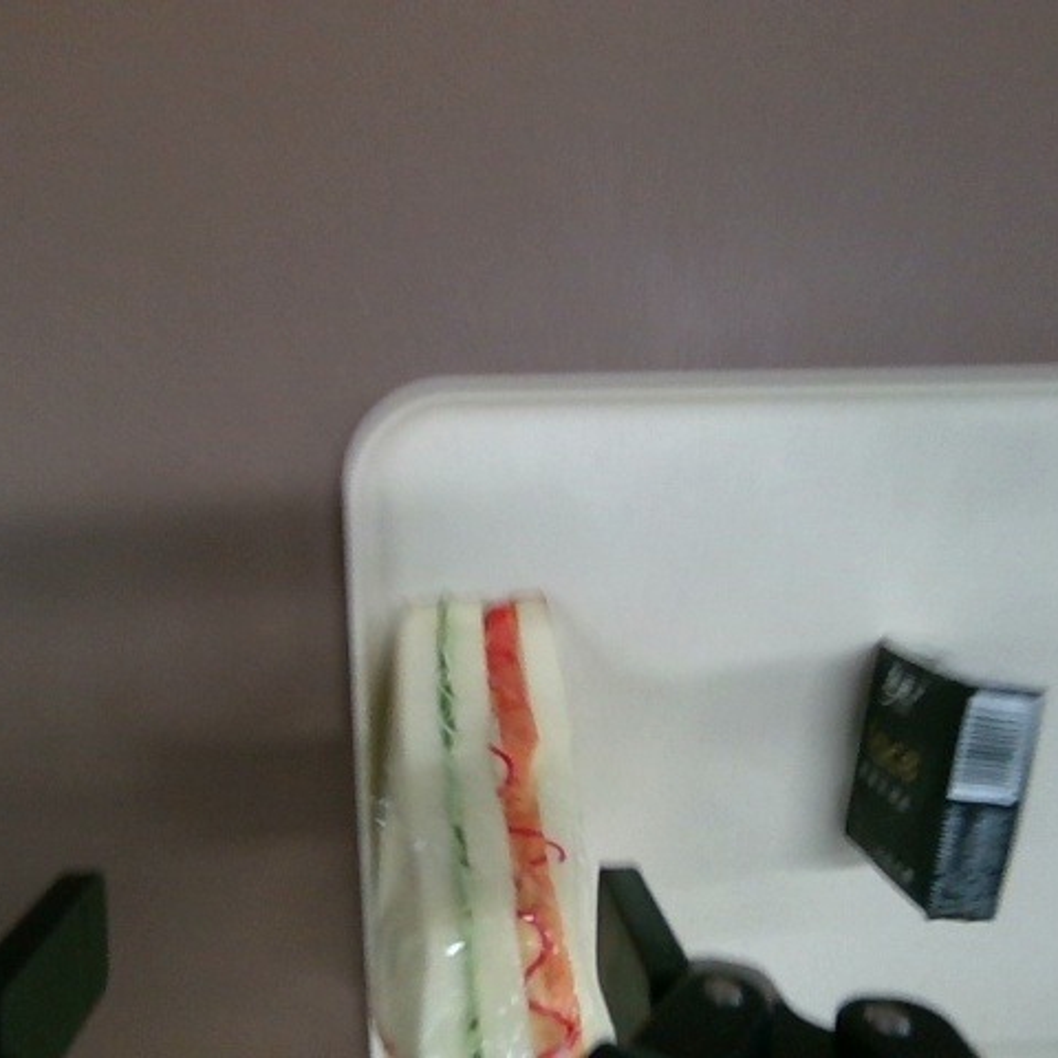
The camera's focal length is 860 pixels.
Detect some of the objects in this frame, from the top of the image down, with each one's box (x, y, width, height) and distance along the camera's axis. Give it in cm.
wrapped sandwich: [370, 597, 241, 461]; 21.1 cm
small black box: [846, 641, 197, 278]; 24.4 cm

